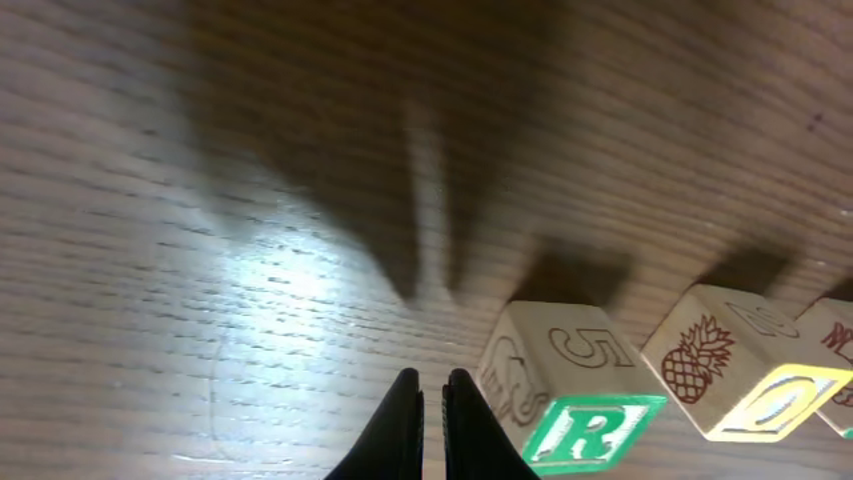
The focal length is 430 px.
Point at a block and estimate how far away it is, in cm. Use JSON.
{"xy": [569, 386], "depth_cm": 9.2}
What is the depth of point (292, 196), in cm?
8.6
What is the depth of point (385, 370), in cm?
11.9
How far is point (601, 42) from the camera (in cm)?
8.1
